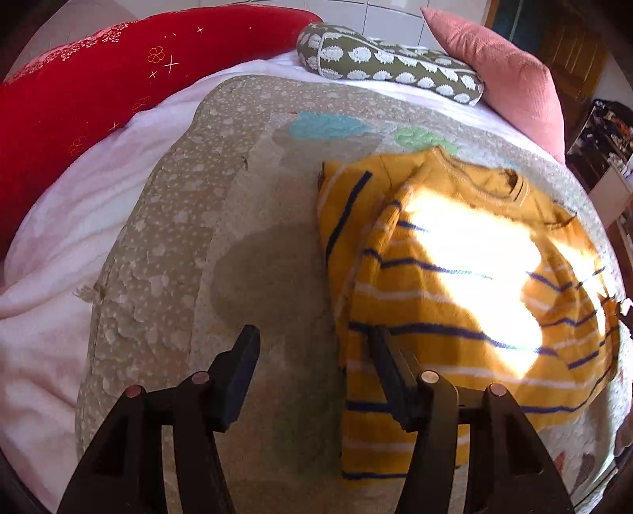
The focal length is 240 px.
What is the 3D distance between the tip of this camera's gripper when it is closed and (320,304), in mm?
27

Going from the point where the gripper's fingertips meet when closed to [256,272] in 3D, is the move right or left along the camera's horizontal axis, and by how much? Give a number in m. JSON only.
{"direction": "left", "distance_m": 0.039}

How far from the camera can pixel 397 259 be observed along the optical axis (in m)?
0.136

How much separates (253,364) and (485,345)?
0.125 metres

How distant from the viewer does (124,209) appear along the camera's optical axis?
174mm

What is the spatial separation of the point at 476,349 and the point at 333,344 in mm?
87

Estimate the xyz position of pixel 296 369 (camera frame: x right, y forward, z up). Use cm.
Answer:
(-1.1, 13.5, -6.2)

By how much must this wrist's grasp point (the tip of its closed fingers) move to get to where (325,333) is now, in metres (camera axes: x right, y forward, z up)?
(0.007, 0.017, -0.007)

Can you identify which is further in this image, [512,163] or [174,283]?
[512,163]

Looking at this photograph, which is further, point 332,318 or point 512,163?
point 512,163

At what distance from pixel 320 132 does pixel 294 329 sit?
0.215m

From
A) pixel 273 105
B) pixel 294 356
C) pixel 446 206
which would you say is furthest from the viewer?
pixel 273 105

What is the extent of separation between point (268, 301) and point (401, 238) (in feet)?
0.306

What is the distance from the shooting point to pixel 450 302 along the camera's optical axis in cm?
12.3

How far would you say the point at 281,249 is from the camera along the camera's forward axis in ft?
0.564

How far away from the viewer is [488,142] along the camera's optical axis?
0.975 feet

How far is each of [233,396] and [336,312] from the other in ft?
0.269

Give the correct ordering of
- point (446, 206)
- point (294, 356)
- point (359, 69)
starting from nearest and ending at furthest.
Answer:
point (294, 356), point (446, 206), point (359, 69)

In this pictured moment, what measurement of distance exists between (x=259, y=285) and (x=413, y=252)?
0.100m

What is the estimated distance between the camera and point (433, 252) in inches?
5.62

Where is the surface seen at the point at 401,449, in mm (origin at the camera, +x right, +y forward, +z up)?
(42, 87, -88)

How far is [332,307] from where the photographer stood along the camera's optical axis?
0.490 feet

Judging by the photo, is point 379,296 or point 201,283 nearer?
point 379,296

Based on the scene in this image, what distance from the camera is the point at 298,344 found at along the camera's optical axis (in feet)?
0.468

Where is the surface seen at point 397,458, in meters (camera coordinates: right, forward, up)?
(0.040, 0.085, -0.093)

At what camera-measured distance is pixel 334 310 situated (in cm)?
14.5

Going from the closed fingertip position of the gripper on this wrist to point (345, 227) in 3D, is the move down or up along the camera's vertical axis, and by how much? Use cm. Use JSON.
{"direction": "up", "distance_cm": 6.0}
